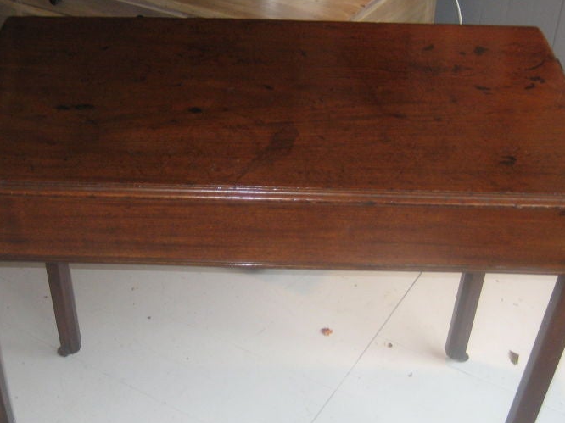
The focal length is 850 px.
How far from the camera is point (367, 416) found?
1.38 meters

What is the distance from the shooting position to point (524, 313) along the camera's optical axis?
1.62m

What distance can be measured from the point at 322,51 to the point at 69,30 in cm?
35

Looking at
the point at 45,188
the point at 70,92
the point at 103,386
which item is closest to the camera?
the point at 45,188

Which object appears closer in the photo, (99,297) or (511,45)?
(511,45)

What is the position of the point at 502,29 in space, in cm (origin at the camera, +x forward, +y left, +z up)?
(120, -30, 25)

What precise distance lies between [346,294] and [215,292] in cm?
25

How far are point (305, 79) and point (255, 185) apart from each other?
0.82ft

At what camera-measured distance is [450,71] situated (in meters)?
1.09

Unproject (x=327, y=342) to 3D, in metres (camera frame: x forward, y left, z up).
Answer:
(1.53, -0.08, -0.23)

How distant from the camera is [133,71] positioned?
41.9 inches

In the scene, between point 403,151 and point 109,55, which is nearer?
point 403,151

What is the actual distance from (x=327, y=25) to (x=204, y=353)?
619mm

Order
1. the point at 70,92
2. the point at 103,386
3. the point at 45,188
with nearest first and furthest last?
the point at 45,188, the point at 70,92, the point at 103,386

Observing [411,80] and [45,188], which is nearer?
[45,188]

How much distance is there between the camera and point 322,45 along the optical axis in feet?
3.77

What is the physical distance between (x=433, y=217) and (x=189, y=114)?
0.30 meters

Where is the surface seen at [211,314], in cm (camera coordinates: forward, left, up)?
(158, 13, -19)

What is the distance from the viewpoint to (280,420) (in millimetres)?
1367

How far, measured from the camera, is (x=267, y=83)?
3.44 feet

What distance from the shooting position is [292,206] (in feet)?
2.87

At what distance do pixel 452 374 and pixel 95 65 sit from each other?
81 cm

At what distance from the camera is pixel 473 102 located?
3.36 ft
